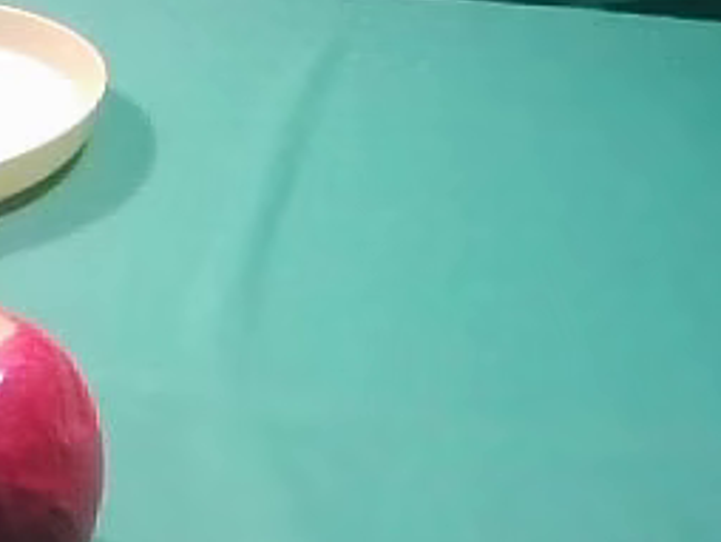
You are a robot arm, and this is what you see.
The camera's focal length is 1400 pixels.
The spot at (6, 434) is 61mm above the table.
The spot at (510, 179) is 0mm above the table.
